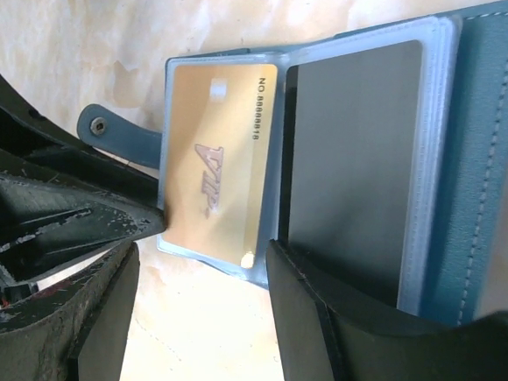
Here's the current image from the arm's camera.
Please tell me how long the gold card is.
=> about 8.5 centimetres
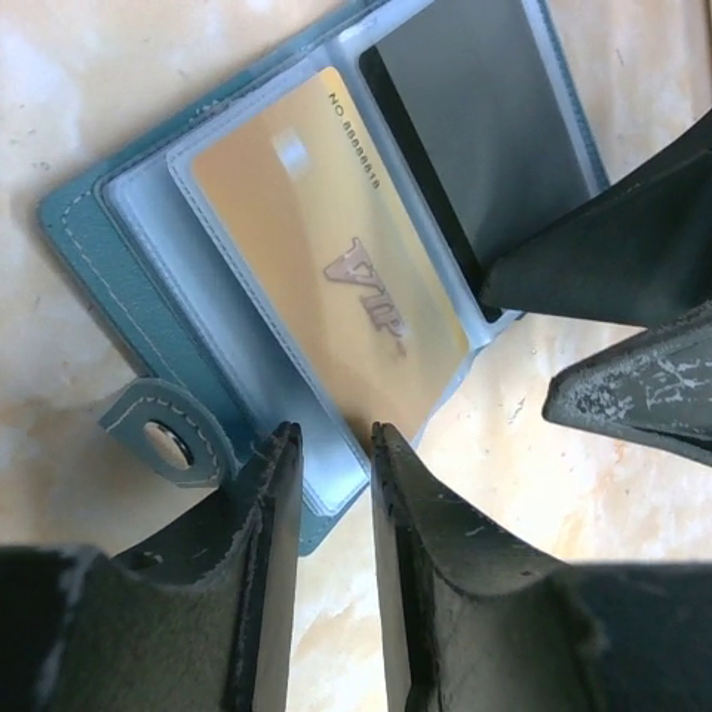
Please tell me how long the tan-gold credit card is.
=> about 8.6 centimetres
